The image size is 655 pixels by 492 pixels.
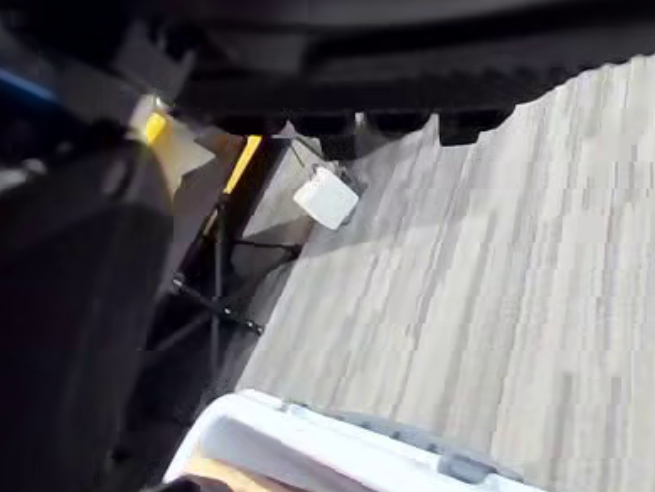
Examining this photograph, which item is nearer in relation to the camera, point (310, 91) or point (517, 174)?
point (310, 91)

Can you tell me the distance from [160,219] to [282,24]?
0.031 metres

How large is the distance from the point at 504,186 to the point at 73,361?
1215 mm

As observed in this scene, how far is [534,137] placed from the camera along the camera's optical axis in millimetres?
1191

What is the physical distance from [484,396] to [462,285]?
0.868ft

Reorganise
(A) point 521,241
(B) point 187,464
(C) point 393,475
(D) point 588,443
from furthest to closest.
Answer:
1. (A) point 521,241
2. (D) point 588,443
3. (B) point 187,464
4. (C) point 393,475

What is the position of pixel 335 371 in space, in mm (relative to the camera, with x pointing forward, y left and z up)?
(1305, -22, -327)

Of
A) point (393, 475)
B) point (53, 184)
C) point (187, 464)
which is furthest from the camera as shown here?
point (187, 464)

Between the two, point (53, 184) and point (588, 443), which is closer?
point (53, 184)

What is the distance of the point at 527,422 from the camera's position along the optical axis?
0.843 metres

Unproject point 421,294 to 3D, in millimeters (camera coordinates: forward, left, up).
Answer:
(1209, -225, -119)

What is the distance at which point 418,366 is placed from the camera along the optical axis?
1.096m

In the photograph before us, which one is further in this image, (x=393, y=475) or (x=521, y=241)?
(x=521, y=241)

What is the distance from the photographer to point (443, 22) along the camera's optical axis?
0.171ft

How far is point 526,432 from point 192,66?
0.907m

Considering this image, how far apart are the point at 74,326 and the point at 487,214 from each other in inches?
46.97

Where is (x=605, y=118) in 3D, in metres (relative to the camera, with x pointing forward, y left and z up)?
(1.050, -0.578, 0.261)

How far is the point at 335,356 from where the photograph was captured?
52.63 inches

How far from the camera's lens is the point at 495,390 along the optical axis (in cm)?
92.0

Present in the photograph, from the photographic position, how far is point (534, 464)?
0.801 m

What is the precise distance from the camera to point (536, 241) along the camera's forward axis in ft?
3.365

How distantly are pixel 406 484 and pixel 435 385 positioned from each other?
32.26 inches

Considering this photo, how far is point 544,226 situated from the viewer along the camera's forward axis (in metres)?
1.027
